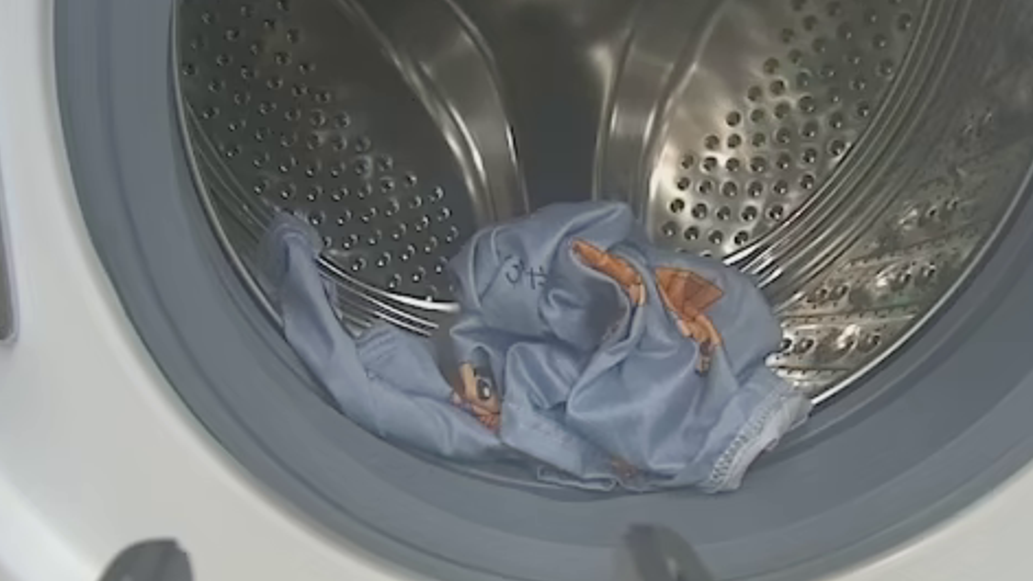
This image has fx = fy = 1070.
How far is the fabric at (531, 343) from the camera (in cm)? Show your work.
Physical span ≈ 19.5 cm
Opposite edges: (288, 339), (773, 348)
Span in pixels = √((773 - 288)² + (348 - 339)²) = 485 px
Depth = focal length · physical span / span in pixels = 1070 · 19.5 / 485 = 43.0 cm
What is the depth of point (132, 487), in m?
0.36
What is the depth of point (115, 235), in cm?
30.8
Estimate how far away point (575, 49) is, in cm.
62.5
